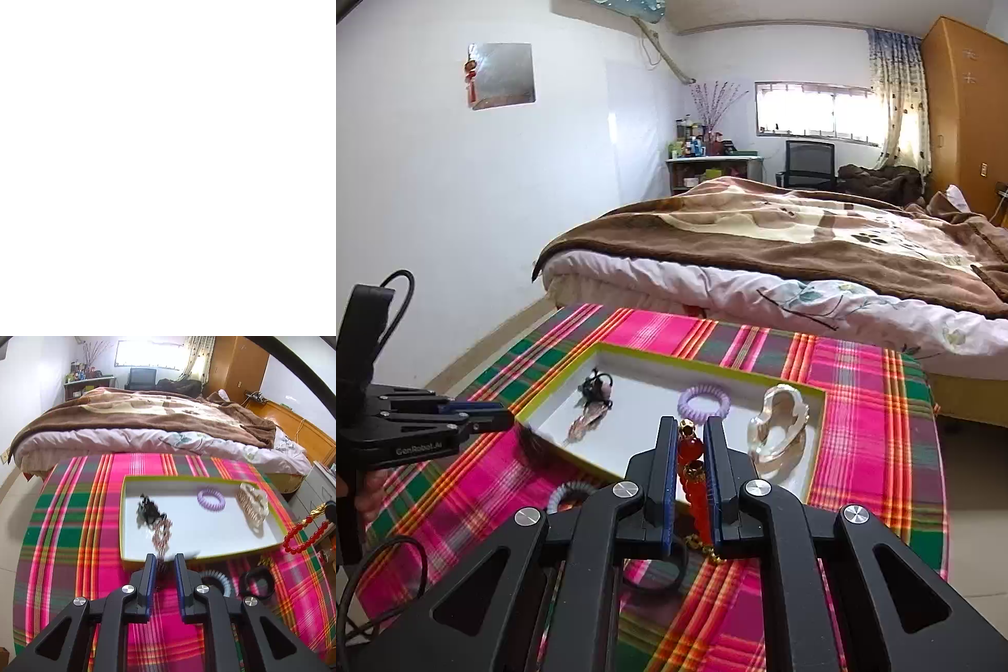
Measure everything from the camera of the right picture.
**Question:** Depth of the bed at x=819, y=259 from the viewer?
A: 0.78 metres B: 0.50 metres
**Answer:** A

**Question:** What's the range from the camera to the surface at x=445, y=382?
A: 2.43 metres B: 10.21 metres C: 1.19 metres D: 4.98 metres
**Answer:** C

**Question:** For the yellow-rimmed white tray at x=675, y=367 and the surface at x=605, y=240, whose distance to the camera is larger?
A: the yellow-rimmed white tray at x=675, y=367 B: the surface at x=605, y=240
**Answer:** B

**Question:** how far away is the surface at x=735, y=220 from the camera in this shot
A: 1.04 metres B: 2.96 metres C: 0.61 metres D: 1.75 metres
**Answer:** A

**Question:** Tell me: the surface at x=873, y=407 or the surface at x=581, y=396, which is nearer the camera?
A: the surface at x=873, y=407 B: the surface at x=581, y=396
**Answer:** A

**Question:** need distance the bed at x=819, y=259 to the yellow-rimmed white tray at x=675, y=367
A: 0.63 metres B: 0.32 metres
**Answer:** A

